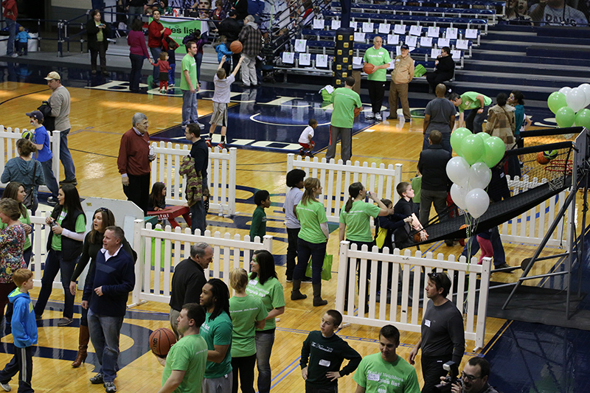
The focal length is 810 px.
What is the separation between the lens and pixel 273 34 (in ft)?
90.5

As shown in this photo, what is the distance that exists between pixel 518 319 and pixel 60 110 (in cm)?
843

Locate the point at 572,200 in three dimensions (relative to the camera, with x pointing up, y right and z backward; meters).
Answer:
(-0.04, 3.12, -9.12)

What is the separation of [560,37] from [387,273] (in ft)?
67.6

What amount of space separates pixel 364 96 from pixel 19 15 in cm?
1916

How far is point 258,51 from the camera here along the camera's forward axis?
80.8ft

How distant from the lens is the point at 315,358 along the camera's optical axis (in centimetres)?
618

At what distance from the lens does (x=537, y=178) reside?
12.3 meters

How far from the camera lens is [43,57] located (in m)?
29.2

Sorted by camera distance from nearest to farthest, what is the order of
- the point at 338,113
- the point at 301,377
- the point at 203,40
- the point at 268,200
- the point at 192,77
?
1. the point at 301,377
2. the point at 268,200
3. the point at 338,113
4. the point at 192,77
5. the point at 203,40

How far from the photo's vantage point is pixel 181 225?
11.9 meters

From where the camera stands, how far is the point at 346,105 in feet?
48.6

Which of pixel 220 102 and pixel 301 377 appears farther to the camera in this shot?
pixel 220 102

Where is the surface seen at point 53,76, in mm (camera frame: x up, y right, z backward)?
(1982, -3982, -13367)

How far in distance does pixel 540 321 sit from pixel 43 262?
20.0 ft

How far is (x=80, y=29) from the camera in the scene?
1414 inches

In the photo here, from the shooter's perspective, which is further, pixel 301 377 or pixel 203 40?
pixel 203 40

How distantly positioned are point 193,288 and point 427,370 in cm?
208

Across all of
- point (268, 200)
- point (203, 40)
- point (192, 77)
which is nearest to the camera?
point (268, 200)

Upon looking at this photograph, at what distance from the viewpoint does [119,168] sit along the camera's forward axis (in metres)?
11.4

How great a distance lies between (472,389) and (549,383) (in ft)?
7.70

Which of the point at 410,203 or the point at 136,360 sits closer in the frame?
the point at 136,360

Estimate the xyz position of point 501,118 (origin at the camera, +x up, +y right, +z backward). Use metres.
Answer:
(1.25, 3.31, -13.02)
